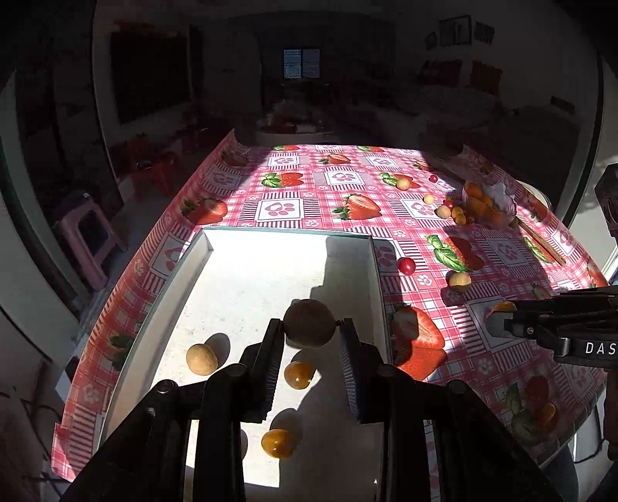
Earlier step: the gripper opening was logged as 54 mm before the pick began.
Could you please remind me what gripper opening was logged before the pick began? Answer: The gripper opening was logged as 54 mm.
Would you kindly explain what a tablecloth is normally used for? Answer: It is normally used to cover a table, protecting its surface and decorating it.
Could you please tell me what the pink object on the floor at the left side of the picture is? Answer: A pink plastic stool
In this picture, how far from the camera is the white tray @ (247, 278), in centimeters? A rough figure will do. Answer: I'd estimate 26 centimeters.
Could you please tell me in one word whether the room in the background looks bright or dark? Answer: Dark
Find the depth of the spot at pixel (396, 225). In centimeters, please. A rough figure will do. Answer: About 34 centimeters.
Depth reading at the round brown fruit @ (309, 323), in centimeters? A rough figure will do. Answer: Depth: 11 centimeters.
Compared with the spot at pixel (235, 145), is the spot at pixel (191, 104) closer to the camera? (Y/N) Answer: N
